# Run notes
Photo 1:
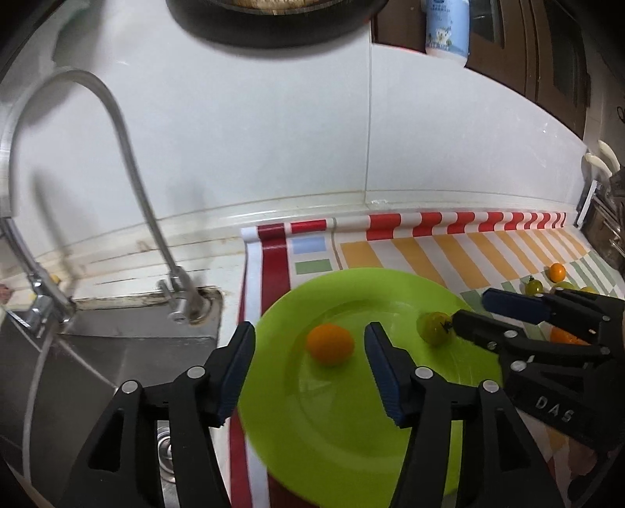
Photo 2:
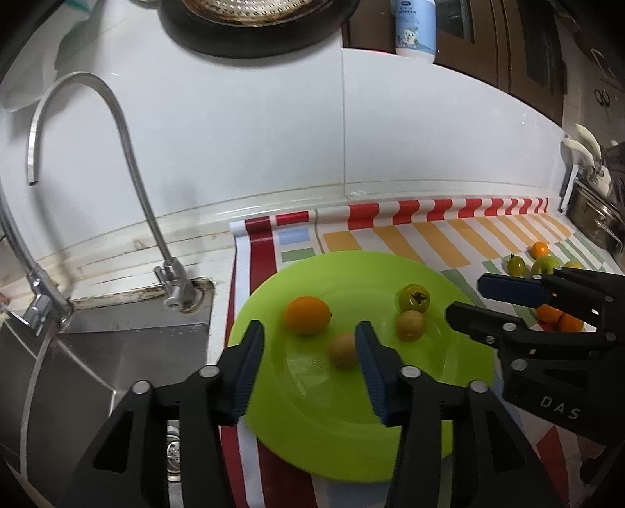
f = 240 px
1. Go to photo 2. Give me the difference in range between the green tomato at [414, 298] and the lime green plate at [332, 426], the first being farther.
0.06 meters
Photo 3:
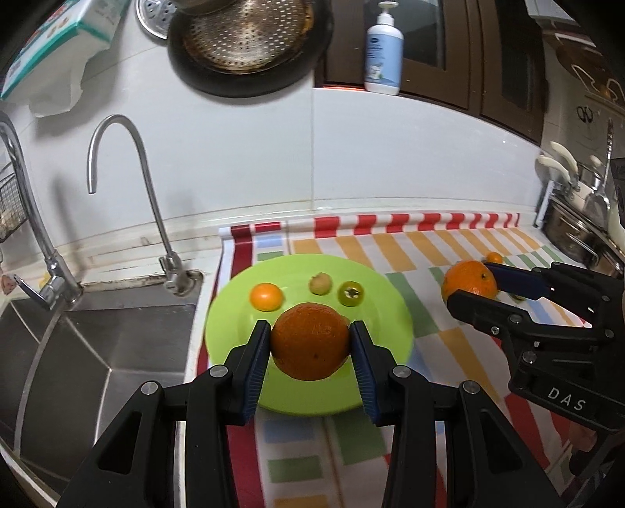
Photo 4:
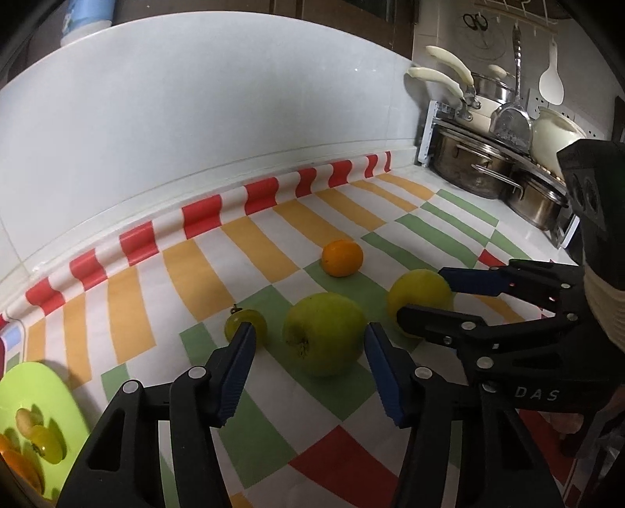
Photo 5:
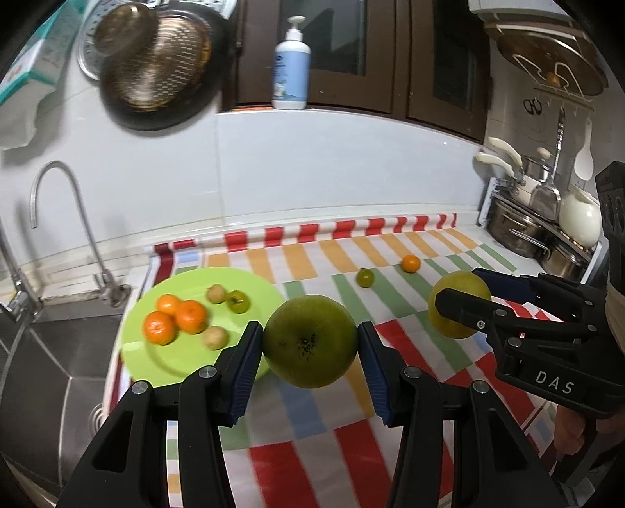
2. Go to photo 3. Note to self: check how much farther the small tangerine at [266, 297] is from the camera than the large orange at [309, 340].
0.15 meters
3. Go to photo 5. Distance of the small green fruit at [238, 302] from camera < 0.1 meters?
Nope
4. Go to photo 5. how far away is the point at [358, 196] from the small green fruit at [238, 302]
0.32 meters
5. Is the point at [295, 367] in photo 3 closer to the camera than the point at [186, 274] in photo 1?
Yep
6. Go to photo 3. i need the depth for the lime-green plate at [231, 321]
0.24 meters
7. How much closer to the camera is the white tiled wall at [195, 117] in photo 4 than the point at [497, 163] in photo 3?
0.20 meters
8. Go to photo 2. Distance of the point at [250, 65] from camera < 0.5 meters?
Yep
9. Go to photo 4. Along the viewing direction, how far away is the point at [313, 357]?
0.12 meters
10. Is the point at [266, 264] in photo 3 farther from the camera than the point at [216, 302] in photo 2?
Yep
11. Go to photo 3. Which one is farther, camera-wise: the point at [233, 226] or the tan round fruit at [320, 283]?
The point at [233, 226]
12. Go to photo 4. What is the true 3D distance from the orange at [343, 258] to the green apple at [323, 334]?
0.09 meters
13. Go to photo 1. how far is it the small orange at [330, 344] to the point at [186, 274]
0.16 meters
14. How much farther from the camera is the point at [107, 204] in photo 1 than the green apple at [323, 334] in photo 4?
0.12 meters
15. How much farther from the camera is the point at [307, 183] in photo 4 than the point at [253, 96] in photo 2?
0.09 meters
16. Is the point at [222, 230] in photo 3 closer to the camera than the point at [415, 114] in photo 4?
Yep
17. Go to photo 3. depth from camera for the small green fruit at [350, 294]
0.27 meters
